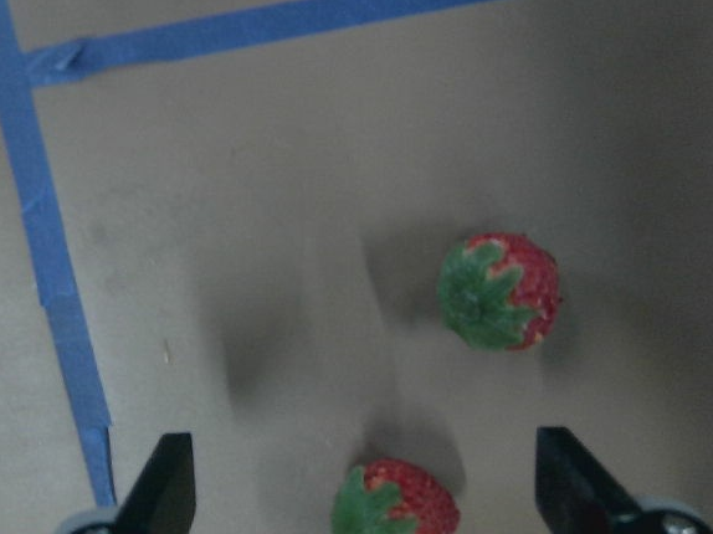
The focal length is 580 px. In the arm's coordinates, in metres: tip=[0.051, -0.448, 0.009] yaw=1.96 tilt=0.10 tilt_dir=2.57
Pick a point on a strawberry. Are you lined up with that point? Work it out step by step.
Strawberry: pixel (391, 496)
Where the gripper would land: (354, 427)
Gap right in the picture: about 0.006 m
Gap up in the picture: about -0.011 m
Picture right, in the arm's axes = (cos(yaw), sin(yaw)) = (cos(1.96), sin(1.96)) = (-0.379, 0.925)
Picture up, in the arm's axes = (-sin(yaw), cos(yaw)) = (-0.925, -0.379)
Move = gap right * picture right + gap up * picture up = 0.006 * (-0.379, 0.925) + (-0.011) * (-0.925, -0.379) = (0.008, 0.010) m
Target = tip + move = (0.051, -0.448) + (0.008, 0.010) = (0.059, -0.438) m
Distance to move = sqrt(0.008^2 + 0.010^2) = 0.013 m
Lined up (within 0.02 m)? 0.013 < 0.02, so yes
